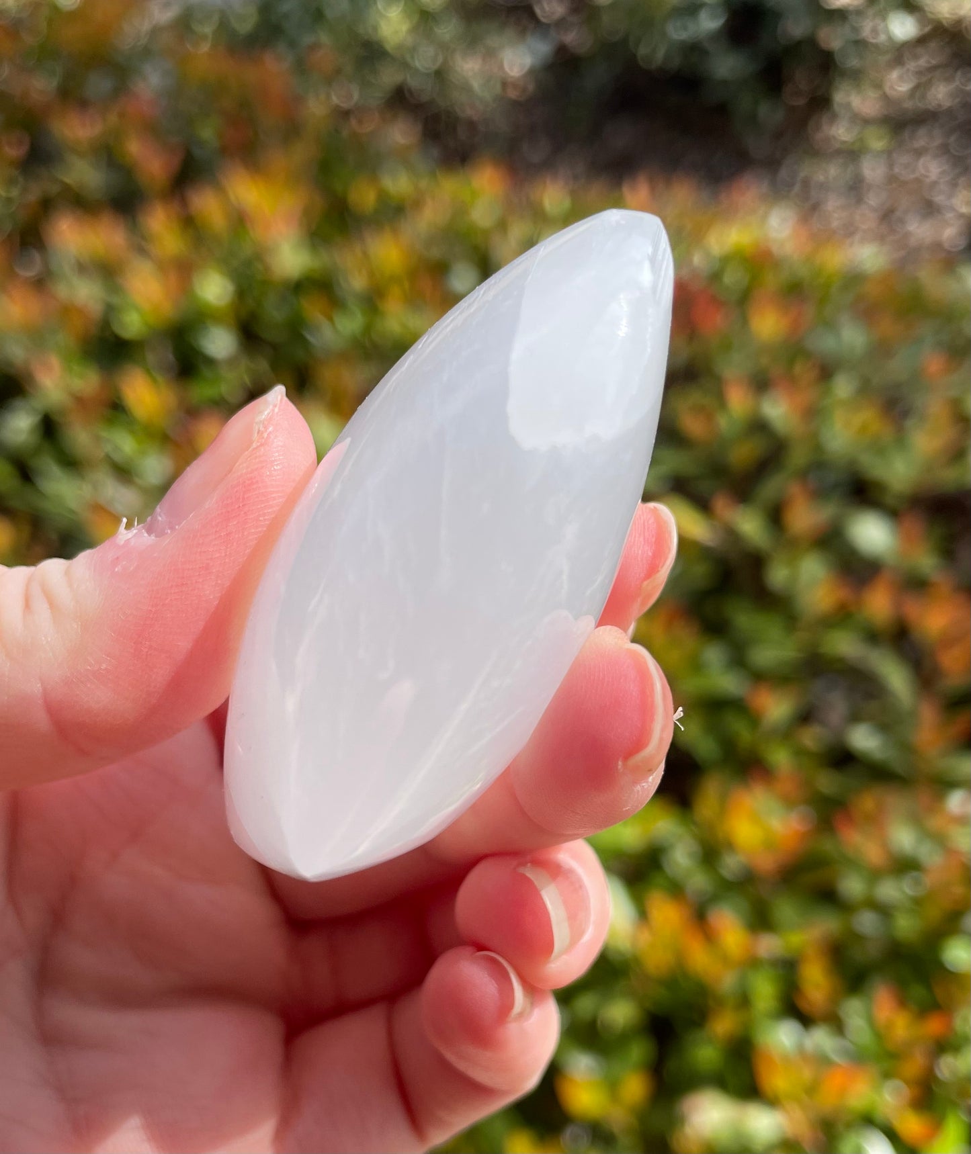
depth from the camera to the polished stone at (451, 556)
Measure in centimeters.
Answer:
Maybe 12.7 cm.
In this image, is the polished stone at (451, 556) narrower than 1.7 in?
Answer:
yes
